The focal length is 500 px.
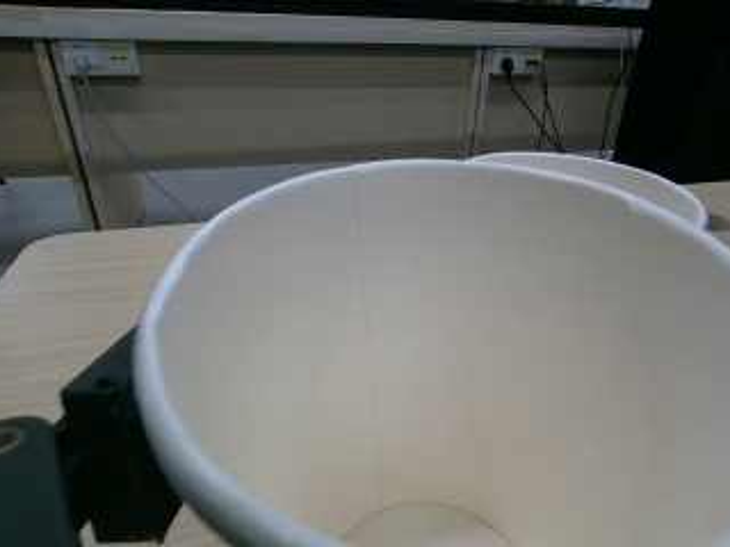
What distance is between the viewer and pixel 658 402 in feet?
0.298

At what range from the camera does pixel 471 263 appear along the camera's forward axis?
138mm

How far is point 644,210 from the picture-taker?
0.096 m

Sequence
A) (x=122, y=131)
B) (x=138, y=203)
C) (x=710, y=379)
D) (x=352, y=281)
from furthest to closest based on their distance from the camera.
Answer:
(x=138, y=203), (x=122, y=131), (x=352, y=281), (x=710, y=379)

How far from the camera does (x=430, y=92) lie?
61.18 inches

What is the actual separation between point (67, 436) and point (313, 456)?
7.7 cm

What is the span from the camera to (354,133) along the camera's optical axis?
157.3cm

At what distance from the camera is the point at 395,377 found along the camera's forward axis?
0.512ft

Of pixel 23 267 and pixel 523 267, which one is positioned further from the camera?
pixel 23 267

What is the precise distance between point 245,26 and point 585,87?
42.81 inches

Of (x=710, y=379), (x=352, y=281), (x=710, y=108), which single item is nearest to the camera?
(x=710, y=379)

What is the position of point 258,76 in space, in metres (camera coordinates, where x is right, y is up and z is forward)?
(-0.301, 0.564, 1.432)

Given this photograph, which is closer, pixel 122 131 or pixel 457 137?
pixel 122 131

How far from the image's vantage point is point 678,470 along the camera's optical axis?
0.081 metres

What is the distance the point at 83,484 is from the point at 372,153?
160.8 centimetres

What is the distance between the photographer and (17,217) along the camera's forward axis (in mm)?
1943

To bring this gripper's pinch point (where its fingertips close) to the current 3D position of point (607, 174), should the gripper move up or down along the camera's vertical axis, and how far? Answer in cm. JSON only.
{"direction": "up", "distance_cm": 4.8}

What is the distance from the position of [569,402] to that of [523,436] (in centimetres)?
2.6

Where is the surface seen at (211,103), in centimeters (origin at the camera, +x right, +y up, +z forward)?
(-43.8, 48.7, 144.1)

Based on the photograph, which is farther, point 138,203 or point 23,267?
point 138,203

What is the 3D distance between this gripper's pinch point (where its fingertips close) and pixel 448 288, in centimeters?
3.2

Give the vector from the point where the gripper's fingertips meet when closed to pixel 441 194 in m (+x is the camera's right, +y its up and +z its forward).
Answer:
(0.004, 0.028, 0.018)

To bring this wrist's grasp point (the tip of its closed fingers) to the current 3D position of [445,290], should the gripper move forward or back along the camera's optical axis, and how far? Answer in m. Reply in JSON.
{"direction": "forward", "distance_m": 0.031}

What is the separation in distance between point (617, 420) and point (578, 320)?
0.98 inches

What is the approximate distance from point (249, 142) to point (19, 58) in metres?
0.587

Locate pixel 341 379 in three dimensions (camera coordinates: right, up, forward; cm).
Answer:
(-0.7, -3.0, 14.3)

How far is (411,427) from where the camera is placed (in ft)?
0.537
